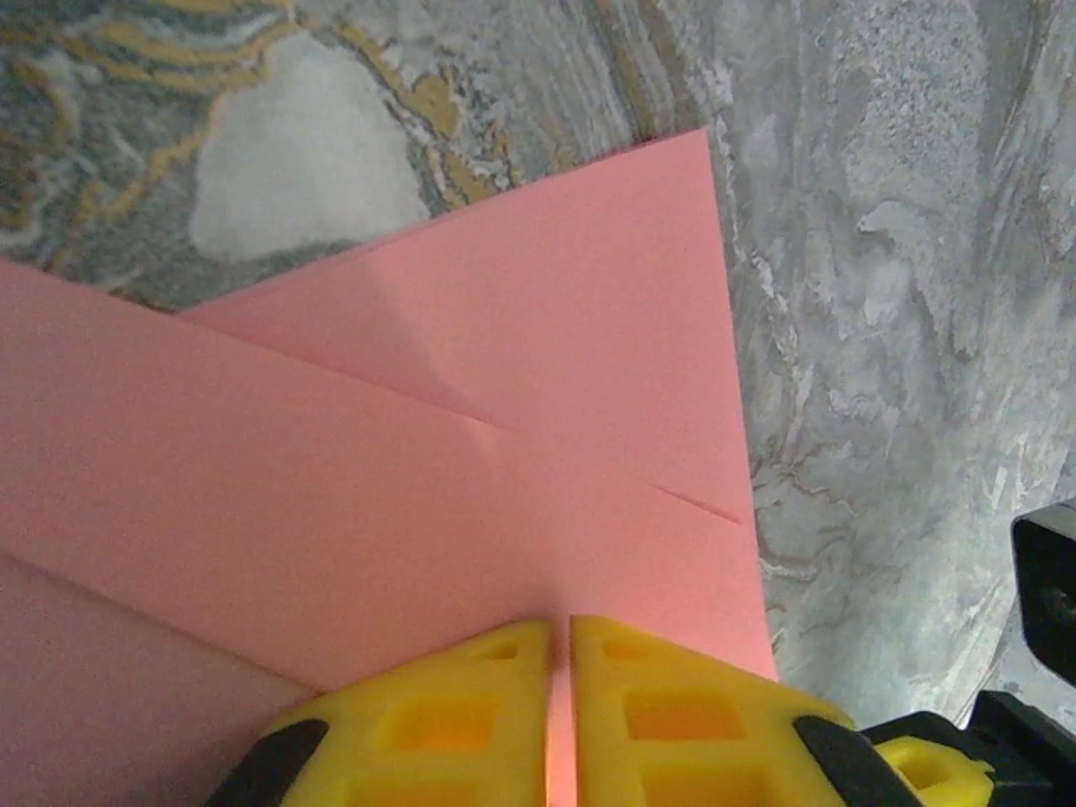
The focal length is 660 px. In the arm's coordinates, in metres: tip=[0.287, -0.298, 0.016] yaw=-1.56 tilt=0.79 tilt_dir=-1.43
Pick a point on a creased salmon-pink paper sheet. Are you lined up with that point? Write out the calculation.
Creased salmon-pink paper sheet: at (315, 511)
Going straight down, the gripper lands at: (546, 646)
Offset right in the image ≈ -0.031 m
Offset up in the image ≈ 0.034 m
Image right, in the arm's axes = (cos(yaw), sin(yaw)) = (cos(-1.56), sin(-1.56)) = (0.011, -1.000)
Image up, in the arm's axes = (-sin(yaw), cos(yaw)) = (1.000, 0.011)
Move = offset right * image right + offset up * image up = -0.031 * (0.011, -1.000) + 0.034 * (1.000, 0.011) = (0.034, 0.031) m
Goal = tip + move = (0.287, -0.298) + (0.034, 0.031) = (0.321, -0.267) m
Distance to move = sqrt(0.034^2 + 0.031^2) = 0.046 m
Lined up (within 0.02 m)? 0.046 >= 0.02, so no
